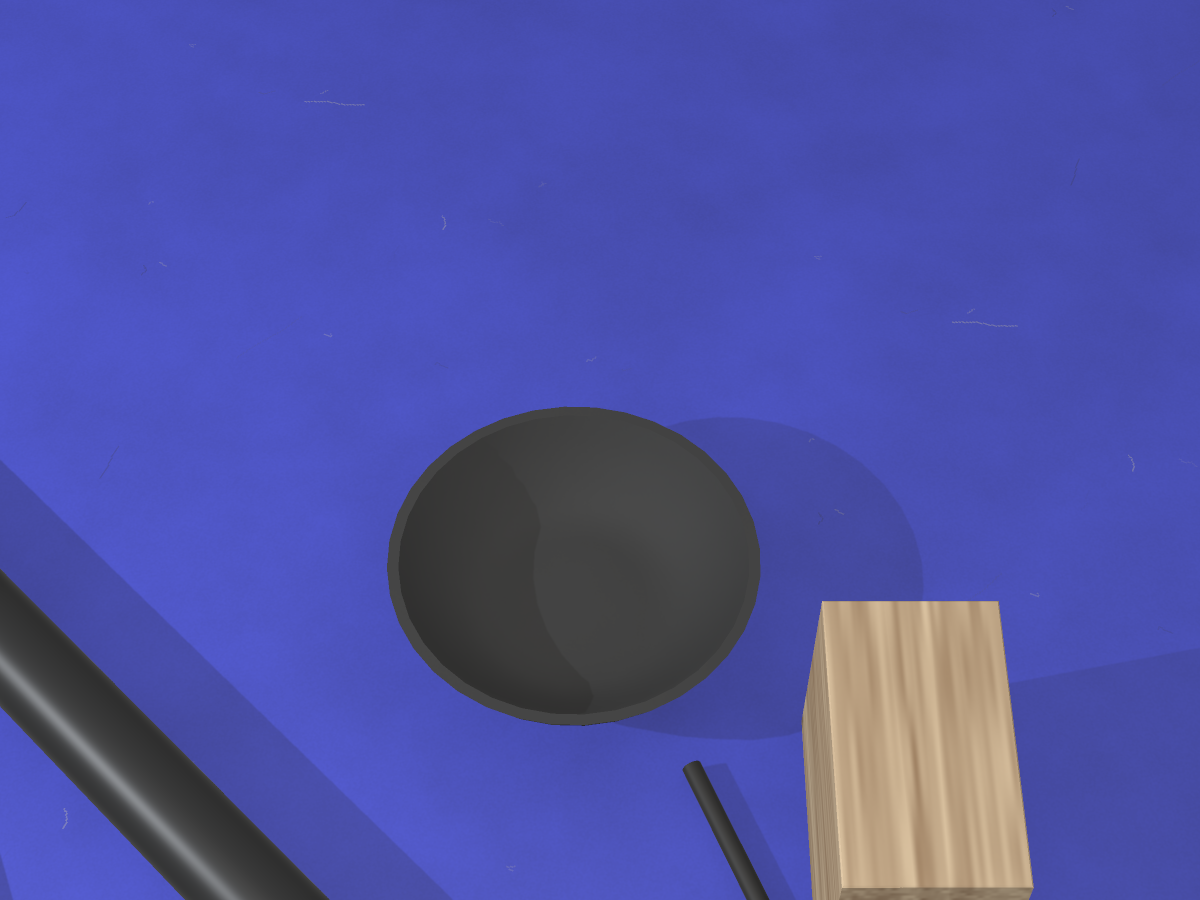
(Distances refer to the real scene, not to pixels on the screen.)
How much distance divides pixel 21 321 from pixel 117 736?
0.528ft

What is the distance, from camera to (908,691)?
51.3cm

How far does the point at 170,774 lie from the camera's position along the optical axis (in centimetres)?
54.2

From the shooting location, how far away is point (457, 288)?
0.661 meters

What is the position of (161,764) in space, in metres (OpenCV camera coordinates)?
(-0.109, 0.078, 0.543)

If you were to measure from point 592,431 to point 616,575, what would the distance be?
1.59 inches

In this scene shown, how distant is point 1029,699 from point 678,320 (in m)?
0.156

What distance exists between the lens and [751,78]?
71.0cm

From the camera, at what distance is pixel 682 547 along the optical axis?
1.967 ft

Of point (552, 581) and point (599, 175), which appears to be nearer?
point (552, 581)

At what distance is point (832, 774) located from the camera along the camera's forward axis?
50.4cm

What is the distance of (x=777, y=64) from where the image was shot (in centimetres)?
71.4

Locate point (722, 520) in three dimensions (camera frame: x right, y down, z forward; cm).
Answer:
(3.3, 1.9, 59.1)

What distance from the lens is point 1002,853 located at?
49.0 centimetres

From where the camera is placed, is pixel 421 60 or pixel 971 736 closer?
pixel 971 736

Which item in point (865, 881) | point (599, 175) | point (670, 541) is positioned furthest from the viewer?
point (599, 175)

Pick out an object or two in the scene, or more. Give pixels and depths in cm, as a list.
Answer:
- block [913, 755]: 50.3 cm

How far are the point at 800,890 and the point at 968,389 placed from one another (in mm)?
166
